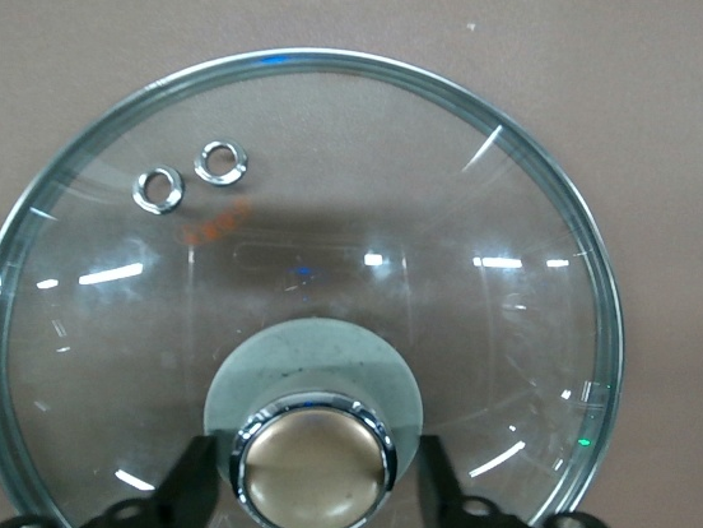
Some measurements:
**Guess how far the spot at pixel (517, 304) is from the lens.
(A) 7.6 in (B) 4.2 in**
(A)

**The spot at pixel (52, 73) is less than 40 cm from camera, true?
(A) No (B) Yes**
(B)

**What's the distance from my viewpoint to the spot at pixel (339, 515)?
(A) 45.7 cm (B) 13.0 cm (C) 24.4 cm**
(B)

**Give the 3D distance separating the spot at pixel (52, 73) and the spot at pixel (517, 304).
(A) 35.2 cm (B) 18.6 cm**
(B)

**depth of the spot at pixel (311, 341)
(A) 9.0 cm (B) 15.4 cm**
(B)

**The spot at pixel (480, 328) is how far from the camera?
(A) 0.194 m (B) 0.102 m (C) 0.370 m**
(A)

